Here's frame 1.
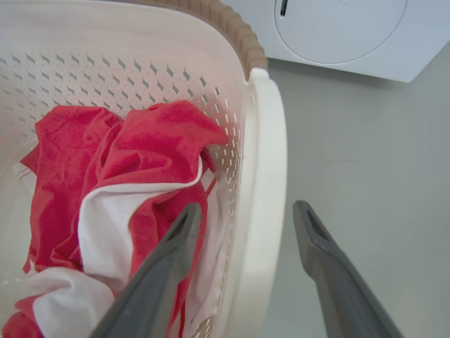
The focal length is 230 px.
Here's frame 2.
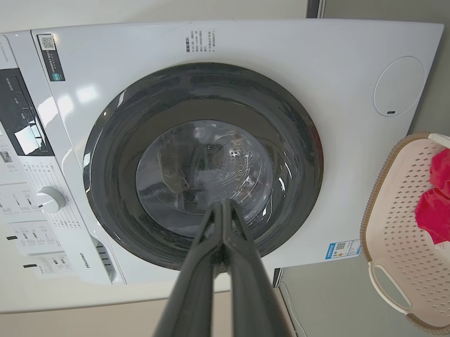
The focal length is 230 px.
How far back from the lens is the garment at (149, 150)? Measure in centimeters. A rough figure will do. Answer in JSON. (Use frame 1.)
{"result_cm": 14}
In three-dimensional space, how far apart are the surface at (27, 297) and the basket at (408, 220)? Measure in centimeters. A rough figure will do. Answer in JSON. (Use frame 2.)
{"result_cm": 158}
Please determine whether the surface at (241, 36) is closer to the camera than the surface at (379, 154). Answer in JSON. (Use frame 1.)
{"result": true}
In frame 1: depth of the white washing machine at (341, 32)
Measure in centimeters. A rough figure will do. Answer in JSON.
{"result_cm": 19}
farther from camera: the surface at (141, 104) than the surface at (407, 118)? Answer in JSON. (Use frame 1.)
{"result": false}
